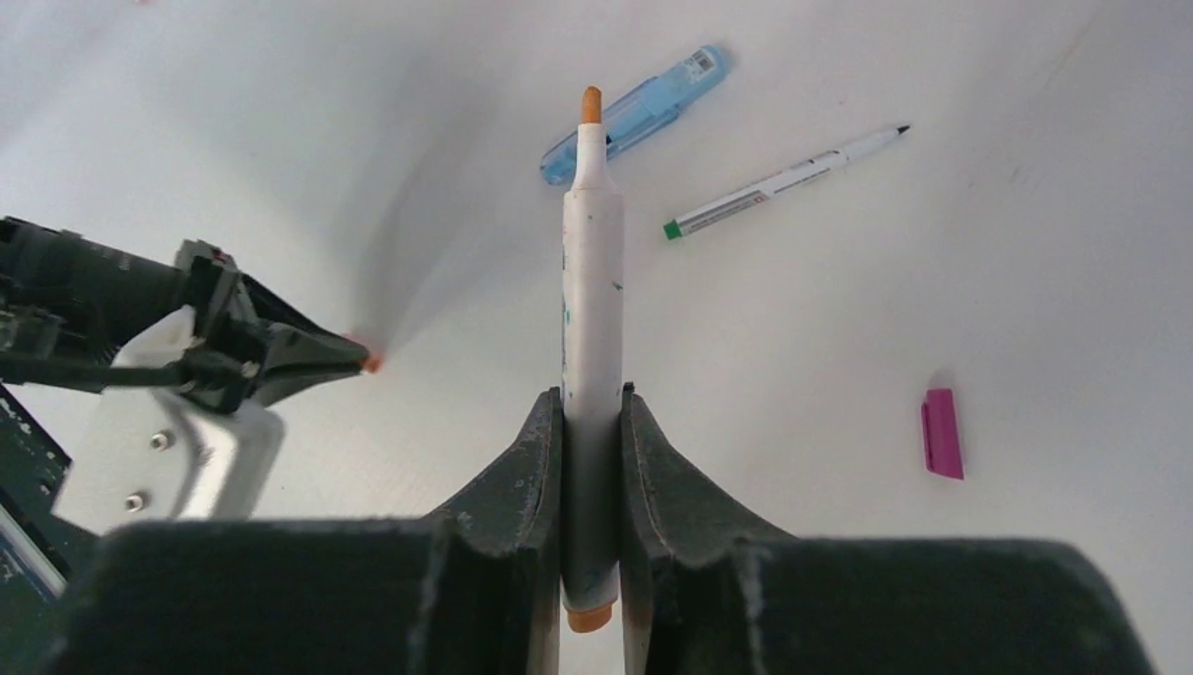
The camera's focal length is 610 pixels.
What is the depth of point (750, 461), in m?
0.303
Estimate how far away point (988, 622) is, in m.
0.031
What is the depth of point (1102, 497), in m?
0.268
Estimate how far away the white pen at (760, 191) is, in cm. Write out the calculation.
Real span: about 13.6 cm
Endpoints: (666, 233), (909, 126)
Apparent span = sqrt((909 - 666)^2 + (233 - 126)^2) = 266 px
Distance = focal length * real span / apparent span = 610 * 13.6 / 266 = 31.2 cm
